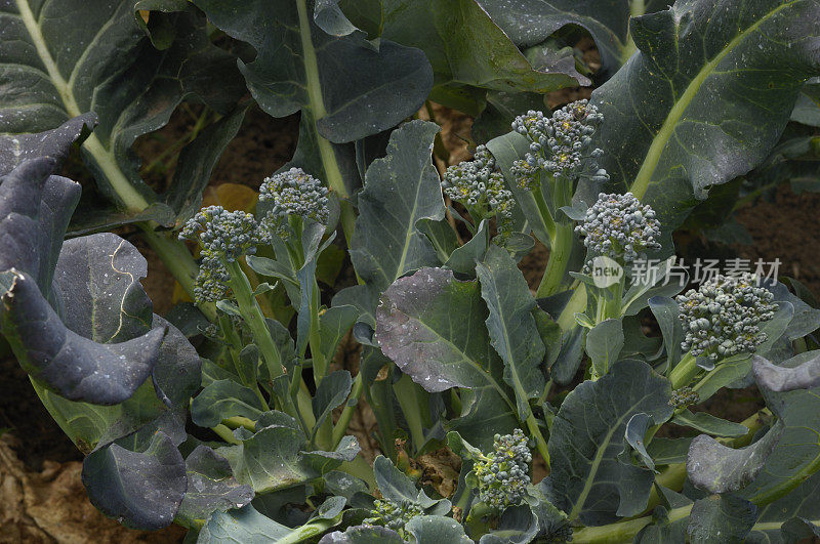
The thick green stem @ 558,238 has a depth from the camera of 65 cm.
From where the picture was taken, the broccoli stalk @ 557,174 is about 62 cm away.
The range from the camera to the surface at 104,267 is 61 cm.
distance from the broccoli stalk @ 557,174 to the large green leaf @ 447,348 is roughly 10 cm
The camera sees the green broccoli floret @ 725,316 at a depth of 58 cm.
From the lens, the large green leaf @ 447,348 is about 63 cm away.
The distance of the green broccoli floret @ 725,316 from the thick green stem @ 558,238 is about 11 cm.
